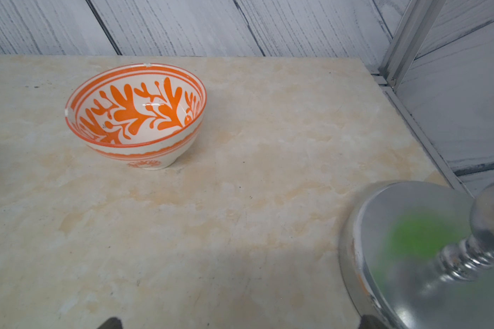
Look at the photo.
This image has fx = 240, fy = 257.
Question: Before I do anything, I need to know how wide the orange-and-white patterned bowl at <134, 111> is.
A. 7 cm
B. 11 cm
Answer: B.

Question: i need the depth for the orange-and-white patterned bowl at <134, 111>
A. 24 cm
B. 11 cm
Answer: A.

